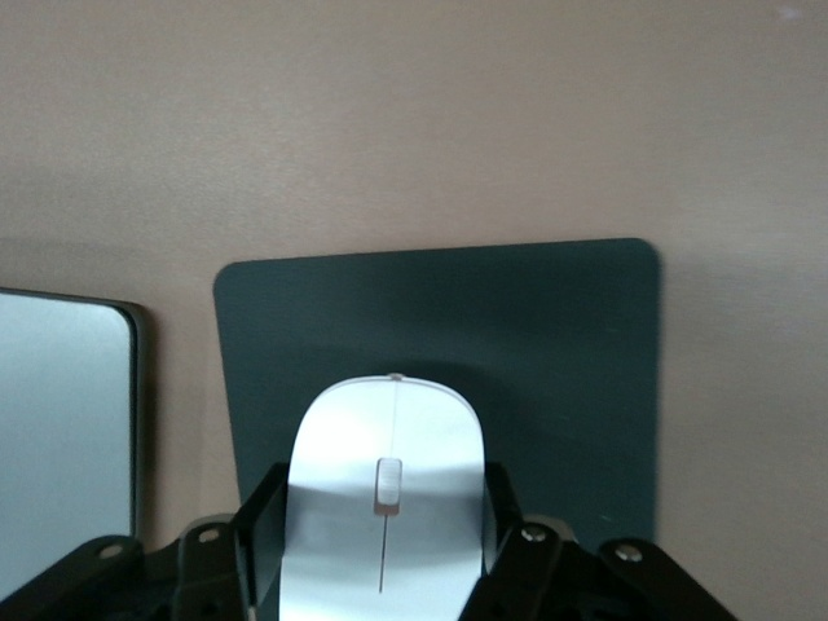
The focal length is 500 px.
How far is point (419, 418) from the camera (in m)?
0.142
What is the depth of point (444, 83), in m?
0.168
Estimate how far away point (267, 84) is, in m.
0.170
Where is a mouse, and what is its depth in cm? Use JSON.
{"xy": [386, 475], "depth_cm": 13.9}
